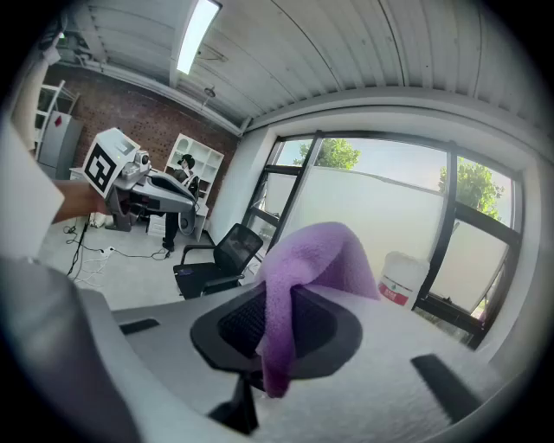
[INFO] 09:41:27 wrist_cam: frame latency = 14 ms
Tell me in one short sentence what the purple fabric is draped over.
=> The purple fabric is draped over a black mesh object on the table.
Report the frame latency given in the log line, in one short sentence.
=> The frame latency is 14 ms.
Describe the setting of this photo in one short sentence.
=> It is an indoor workspace with large windows, a brick wall and a white ceiling.
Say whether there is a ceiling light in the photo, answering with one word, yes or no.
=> Yes
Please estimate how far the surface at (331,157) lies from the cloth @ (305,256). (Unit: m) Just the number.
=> 1.9
